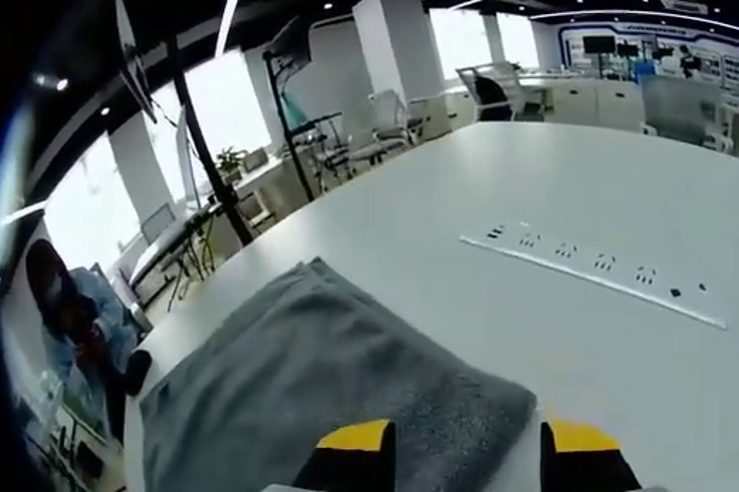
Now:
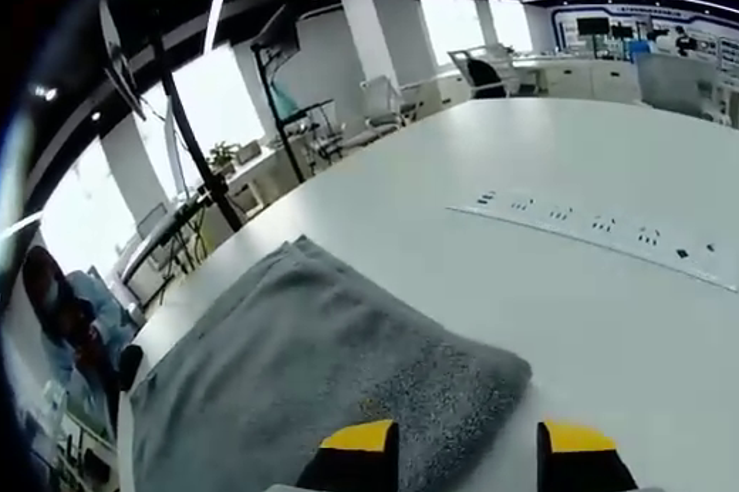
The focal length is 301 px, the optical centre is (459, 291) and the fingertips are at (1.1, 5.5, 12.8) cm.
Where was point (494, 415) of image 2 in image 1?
[503, 440]
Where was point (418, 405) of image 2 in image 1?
[437, 428]
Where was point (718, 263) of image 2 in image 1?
[709, 303]
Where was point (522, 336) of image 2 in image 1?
[533, 370]
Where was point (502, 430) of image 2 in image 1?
[509, 454]
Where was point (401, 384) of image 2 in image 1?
[421, 409]
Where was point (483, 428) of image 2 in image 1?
[494, 451]
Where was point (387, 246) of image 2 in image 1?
[402, 276]
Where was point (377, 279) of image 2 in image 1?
[394, 309]
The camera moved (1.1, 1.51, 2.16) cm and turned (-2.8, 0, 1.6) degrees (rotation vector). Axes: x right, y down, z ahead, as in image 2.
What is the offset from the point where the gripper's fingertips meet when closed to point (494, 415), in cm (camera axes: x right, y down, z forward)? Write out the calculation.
In image 1: (503, 440)
Lens distortion: too large to triangulate
Depth by eye: about 14.3 cm
Right of the camera: about 1.8 cm
Down from the camera: about 6.3 cm
Offset = (right, down, depth) - fingertips = (1.8, 6.3, 14.3) - (1.1, 5.5, 12.8) = (0.7, 0.8, 1.5) cm
Between the fingers? no
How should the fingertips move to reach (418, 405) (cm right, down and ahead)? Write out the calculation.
In image 1: (437, 428)
Lens distortion: small
Corrected for the turn = (437, 428) rotated by (2.8, 0, -1.6) degrees = (441, 411)
Parallax in x = 441 - 418 = 23 px
Pixels from centre = 441 - 459 = -18 px
Depth = (focal length * move right - pixels from centre * move ahead) / parallax = (301 * 1.1 - (-18) * 2.16) / 23 = (331.1 - (-38.88)) / 23 = 369.98 / 23 = 16.1 cm
Right of the camera: about -2.4 cm
Down from the camera: about 6.5 cm
Offset = (right, down, depth) - fingertips = (-2.4, 6.5, 16.1) - (1.1, 5.5, 12.8) = (-3.5, 1.0, 3.3) cm
Between the fingers? no
